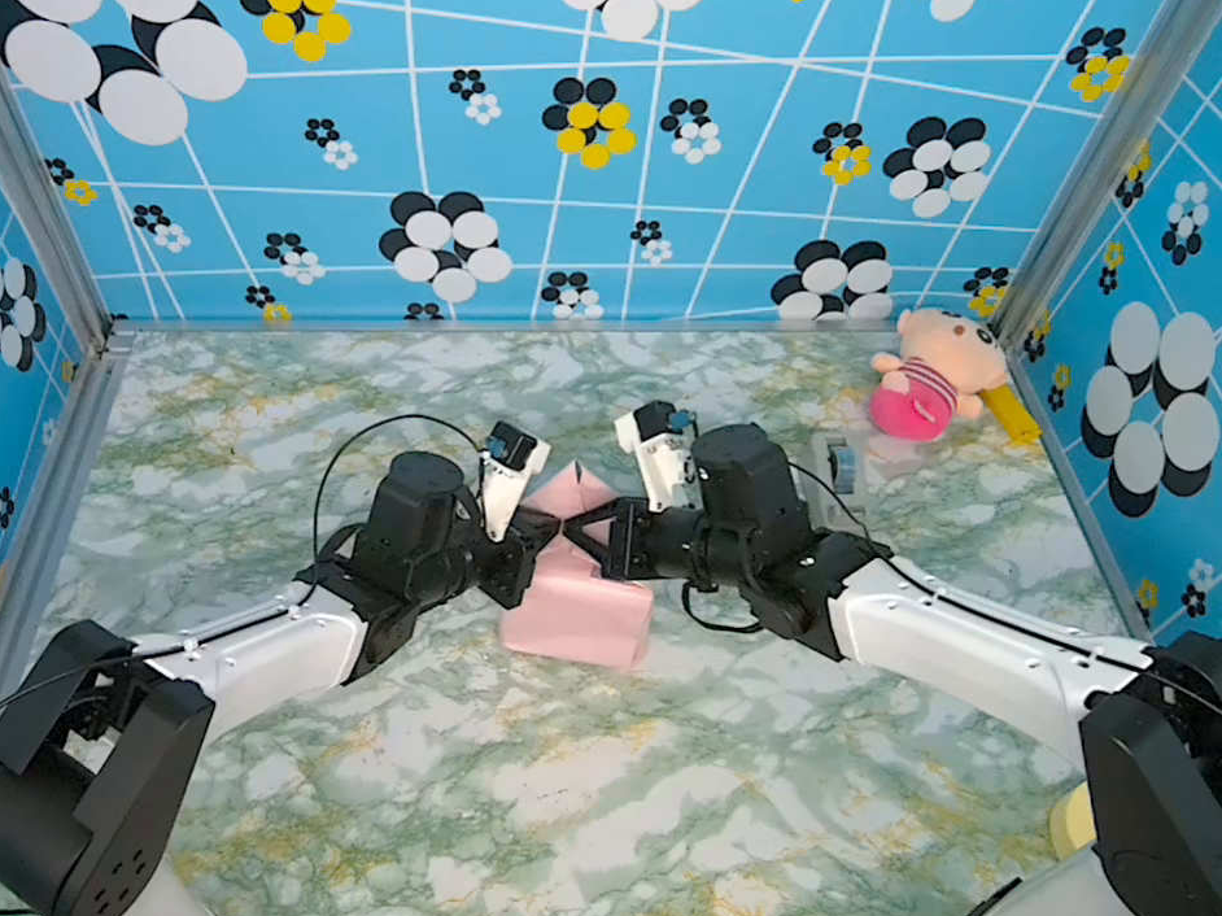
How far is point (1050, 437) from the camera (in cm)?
117.2
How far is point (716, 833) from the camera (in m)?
0.839
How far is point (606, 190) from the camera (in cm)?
111.8
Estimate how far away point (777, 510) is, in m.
0.682
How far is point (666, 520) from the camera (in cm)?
76.8
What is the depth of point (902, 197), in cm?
112.2
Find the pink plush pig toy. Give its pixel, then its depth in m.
(943, 366), 1.095 m
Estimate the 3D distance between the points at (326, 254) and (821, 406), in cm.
63.5
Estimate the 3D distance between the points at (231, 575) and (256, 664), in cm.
47.0
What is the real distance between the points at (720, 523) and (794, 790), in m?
0.319
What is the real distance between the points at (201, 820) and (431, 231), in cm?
68.8
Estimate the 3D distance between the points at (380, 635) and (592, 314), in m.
0.701
